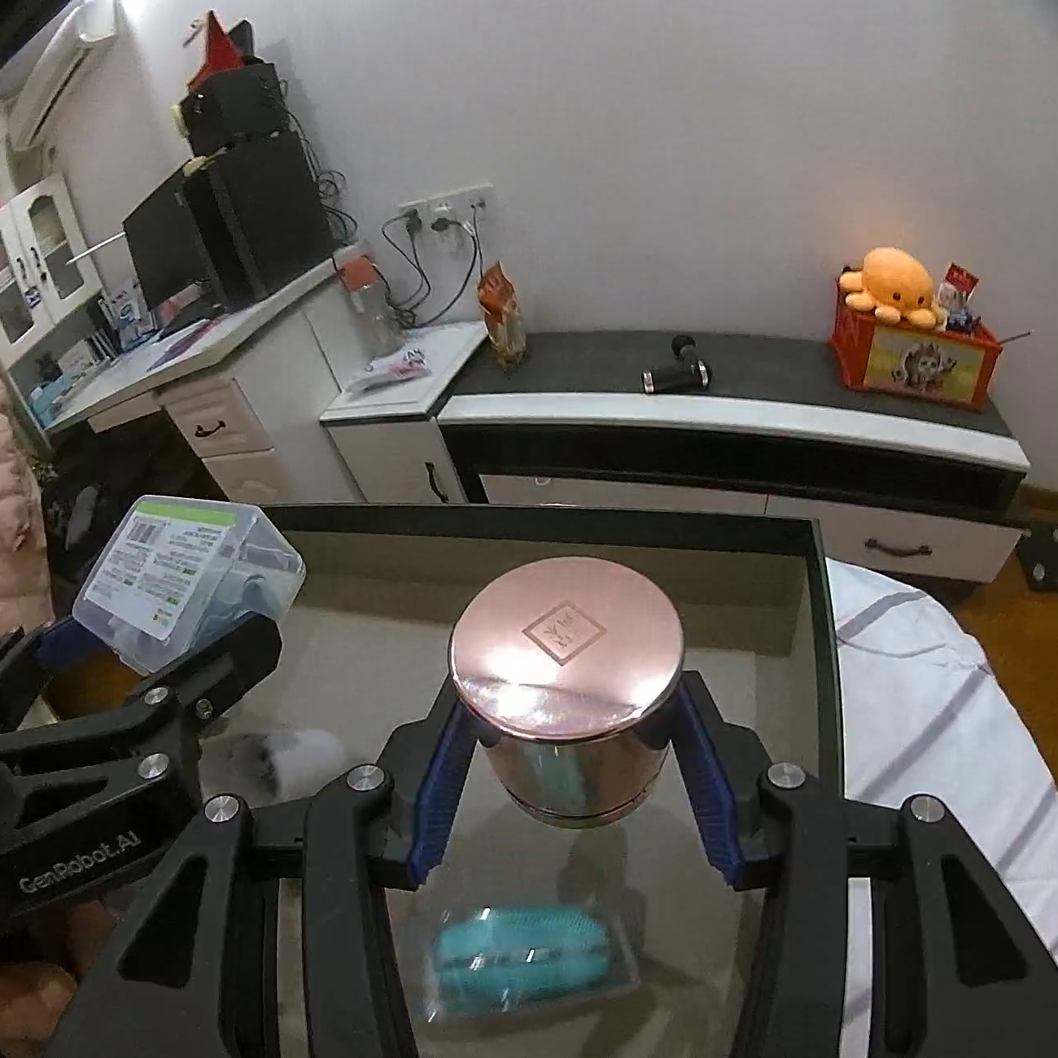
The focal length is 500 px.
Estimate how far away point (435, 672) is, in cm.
21.3
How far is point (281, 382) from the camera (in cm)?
87.6
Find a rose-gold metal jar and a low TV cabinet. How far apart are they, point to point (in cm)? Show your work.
Rose-gold metal jar: at (566, 699), depth ≈ 8.8 cm
Low TV cabinet: at (744, 406), depth ≈ 82.1 cm
Offset across the image ≈ 42.3 cm
Depth offset = 82.1 - 8.8 = 73.3 cm
Distance = sqrt(offset across the image^2 + depth offset^2) = sqrt(42.3^2 + 73.3^2) = 84.6 cm
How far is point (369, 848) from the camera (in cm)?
6.2
